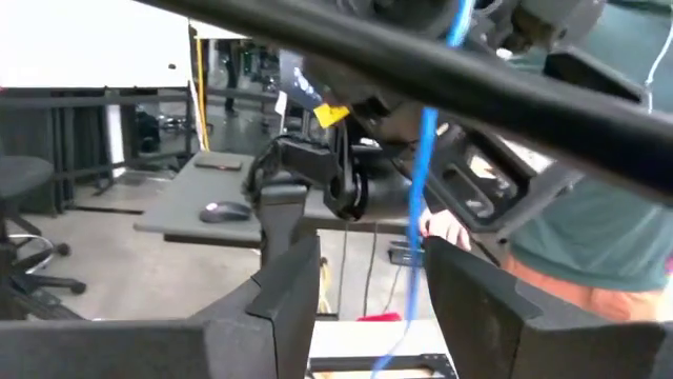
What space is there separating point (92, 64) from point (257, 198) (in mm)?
2433

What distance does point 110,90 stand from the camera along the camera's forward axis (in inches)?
95.00

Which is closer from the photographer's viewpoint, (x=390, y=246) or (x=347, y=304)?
(x=347, y=304)

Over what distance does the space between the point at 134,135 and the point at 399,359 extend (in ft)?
9.996

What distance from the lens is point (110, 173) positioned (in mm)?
2834

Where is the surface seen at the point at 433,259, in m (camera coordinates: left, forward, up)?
(-0.025, 0.094, -0.019)

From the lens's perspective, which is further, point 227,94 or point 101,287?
point 227,94

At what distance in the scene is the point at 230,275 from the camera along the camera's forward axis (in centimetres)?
207.8

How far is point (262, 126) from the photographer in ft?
11.772

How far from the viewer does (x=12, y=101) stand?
1883mm

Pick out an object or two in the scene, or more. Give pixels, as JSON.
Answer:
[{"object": "blue cord", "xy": [427, 158]}]

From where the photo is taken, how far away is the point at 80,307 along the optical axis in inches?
65.20

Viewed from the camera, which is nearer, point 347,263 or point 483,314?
point 483,314

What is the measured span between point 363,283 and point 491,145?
217.8cm

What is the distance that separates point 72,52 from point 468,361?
2.775m

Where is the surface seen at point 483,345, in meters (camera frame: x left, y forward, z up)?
(-0.029, 0.070, -0.032)

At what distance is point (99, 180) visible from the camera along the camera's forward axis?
2.761 m

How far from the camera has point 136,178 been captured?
9.928 feet
